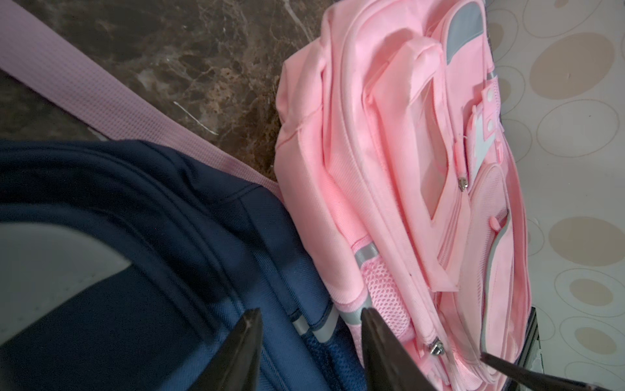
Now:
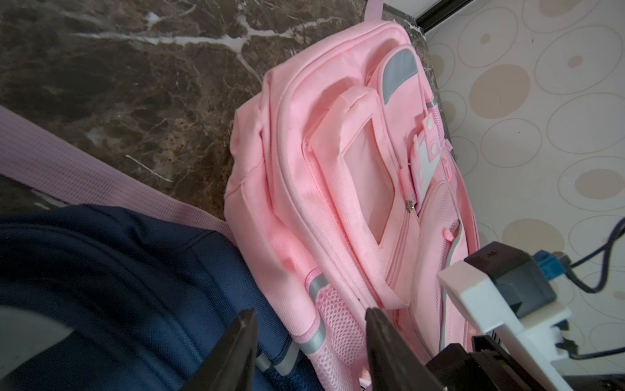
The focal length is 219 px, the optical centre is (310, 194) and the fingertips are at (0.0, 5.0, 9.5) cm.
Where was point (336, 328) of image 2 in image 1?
[379, 305]
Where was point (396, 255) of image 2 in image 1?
[448, 235]
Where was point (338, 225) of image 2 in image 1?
[392, 192]
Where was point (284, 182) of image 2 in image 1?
[345, 131]
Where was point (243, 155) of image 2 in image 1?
[302, 97]
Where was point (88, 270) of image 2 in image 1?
[144, 207]
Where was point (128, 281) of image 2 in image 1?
[180, 223]
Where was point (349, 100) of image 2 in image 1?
[416, 48]
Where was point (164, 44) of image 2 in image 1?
out of view
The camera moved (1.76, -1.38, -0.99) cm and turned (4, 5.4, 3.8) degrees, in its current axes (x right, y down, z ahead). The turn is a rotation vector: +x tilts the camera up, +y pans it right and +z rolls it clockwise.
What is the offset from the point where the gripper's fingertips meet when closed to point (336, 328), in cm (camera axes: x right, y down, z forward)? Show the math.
Same point in image 1: (379, 305)
Lens distortion: small
With the camera's turn undone = (379, 305) rotated by (-4, -5.4, -3.8) degrees = (367, 317)
Shift in x = 367 - 336 = 31 px
Pixels from centre = 367 - 310 = 57 px
Depth = (focal length * move right - pixels from centre * move ahead) / shift = (219 * 1.76 - 57 * (-0.99)) / 31 = (385.44 - (-56.43)) / 31 = 441.87 / 31 = 14.3 cm
Right of the camera ≈ 1.7 cm
Down from the camera ≈ 8.3 cm
Offset = (right, down, depth) - fingertips = (1.7, 8.3, 14.3) - (0.0, 5.0, 9.5) = (1.7, 3.3, 4.8) cm
Would the fingertips close on that exact spot? no
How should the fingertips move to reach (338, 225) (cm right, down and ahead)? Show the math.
Same point in image 1: (392, 192)
Lens distortion: small
With the camera's turn undone = (392, 192) rotated by (-4, -5.4, -3.8) degrees = (369, 203)
Shift in x = 369 - 338 = 31 px
Pixels from centre = 369 - 310 = 59 px
Depth = (focal length * move right - pixels from centre * move ahead) / shift = (219 * 1.76 - 59 * (-0.99)) / 31 = (385.44 - (-58.41)) / 31 = 443.85 / 31 = 14.3 cm
Right of the camera = (x - centre x) * depth / focal length = (338 - 310) * 14.3 / 219 = 1.8 cm
Down from the camera = (y - centre y) * depth / focal length = (225 - 194) * 14.3 / 219 = 2.0 cm
Offset = (right, down, depth) - fingertips = (1.8, 2.0, 14.3) - (0.0, 5.0, 9.5) = (1.8, -3.0, 4.8) cm
Would the fingertips close on that exact spot? no
